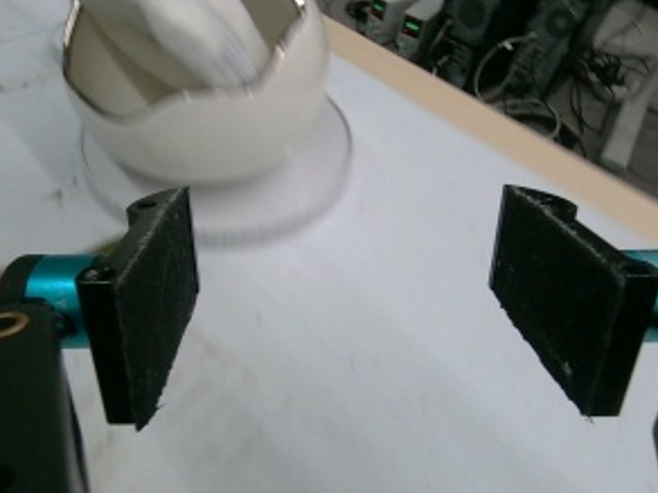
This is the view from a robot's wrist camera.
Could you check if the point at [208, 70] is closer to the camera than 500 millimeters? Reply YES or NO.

YES

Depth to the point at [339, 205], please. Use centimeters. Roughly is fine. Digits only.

30

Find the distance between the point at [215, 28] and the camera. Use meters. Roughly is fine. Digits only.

0.19

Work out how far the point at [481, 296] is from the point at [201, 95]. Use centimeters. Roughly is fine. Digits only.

18

